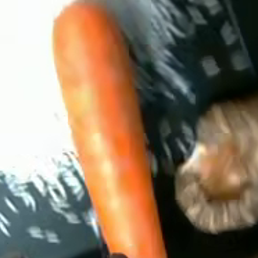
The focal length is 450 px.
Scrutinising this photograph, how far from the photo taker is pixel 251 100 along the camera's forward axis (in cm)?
19.8

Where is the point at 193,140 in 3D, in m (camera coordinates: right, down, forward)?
(0.029, 0.005, 0.216)

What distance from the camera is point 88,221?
22.3cm

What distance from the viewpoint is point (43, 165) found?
0.680ft

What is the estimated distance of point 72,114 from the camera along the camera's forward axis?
0.544ft

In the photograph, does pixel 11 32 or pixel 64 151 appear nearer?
pixel 11 32

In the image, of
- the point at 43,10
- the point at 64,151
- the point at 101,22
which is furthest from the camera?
the point at 64,151

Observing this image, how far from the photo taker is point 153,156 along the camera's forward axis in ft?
0.706

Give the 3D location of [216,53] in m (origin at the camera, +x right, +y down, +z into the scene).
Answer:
(0.037, -0.033, 0.203)

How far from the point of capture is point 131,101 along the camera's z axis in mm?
169

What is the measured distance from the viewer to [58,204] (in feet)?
0.711

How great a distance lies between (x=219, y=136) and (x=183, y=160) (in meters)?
0.031

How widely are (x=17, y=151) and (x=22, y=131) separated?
0.42 inches

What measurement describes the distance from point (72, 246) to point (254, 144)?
0.101 m

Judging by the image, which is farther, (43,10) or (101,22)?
(43,10)

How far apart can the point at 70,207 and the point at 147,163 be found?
2.37 inches

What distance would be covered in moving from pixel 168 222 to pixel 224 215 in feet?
0.123

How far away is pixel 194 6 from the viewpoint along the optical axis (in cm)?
19.3

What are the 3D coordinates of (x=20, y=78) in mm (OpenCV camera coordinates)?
(-47, -22, 189)

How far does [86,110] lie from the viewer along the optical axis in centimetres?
16.3

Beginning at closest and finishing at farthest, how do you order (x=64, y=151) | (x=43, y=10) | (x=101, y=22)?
(x=101, y=22), (x=43, y=10), (x=64, y=151)

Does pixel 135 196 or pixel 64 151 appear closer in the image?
pixel 135 196

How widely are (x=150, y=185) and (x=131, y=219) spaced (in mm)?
15
